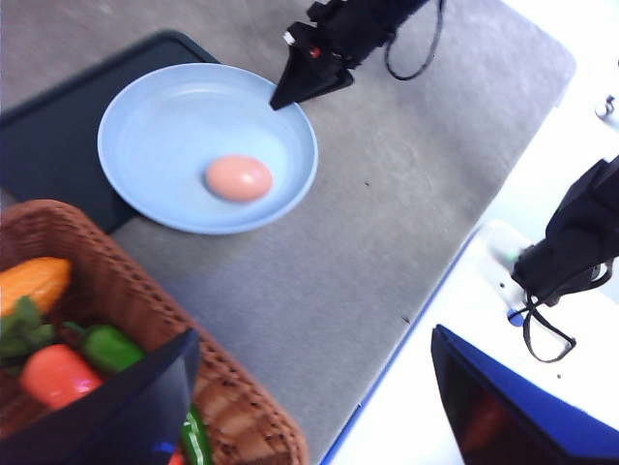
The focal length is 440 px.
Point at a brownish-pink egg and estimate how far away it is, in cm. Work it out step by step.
Position in the image: (239, 178)
Edges: (205, 178), (272, 178)
Size in the image = 272 - 205 = 67 px
Physical size: about 6.7 cm
Depth = focal length * physical size / size in the image = 440 * 6.7 / 67 = 44.0 cm
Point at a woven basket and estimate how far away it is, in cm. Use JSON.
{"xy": [106, 282], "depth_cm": 34.9}
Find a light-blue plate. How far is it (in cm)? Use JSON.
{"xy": [164, 126], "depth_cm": 47.6}
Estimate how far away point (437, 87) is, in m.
0.639
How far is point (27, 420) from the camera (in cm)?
32.0
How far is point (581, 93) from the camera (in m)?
0.724
